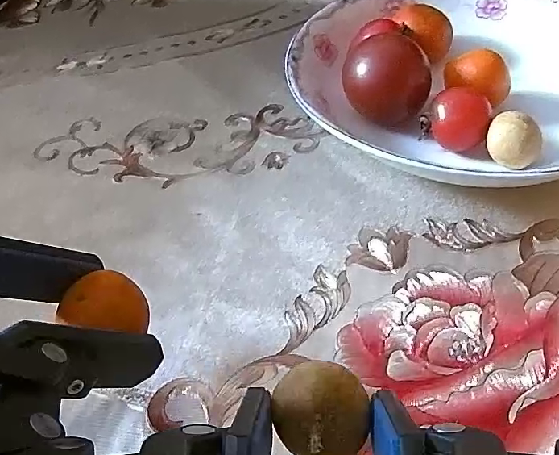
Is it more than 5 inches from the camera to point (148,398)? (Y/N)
Y
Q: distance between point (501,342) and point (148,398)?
~128 millimetres
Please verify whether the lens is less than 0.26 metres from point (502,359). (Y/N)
Y
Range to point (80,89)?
~347 millimetres
